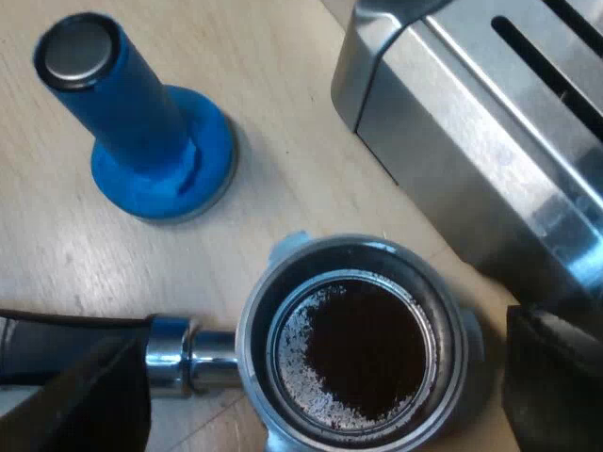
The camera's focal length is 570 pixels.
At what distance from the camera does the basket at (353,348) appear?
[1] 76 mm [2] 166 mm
2
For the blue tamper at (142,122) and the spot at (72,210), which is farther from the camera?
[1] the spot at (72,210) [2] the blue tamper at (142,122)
1
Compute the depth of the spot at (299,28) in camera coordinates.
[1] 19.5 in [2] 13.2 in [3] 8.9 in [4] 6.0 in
3
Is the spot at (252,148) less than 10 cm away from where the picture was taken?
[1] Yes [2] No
2
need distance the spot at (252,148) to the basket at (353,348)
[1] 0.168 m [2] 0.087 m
2
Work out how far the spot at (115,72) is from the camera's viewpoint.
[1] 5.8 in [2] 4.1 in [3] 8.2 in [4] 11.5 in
1
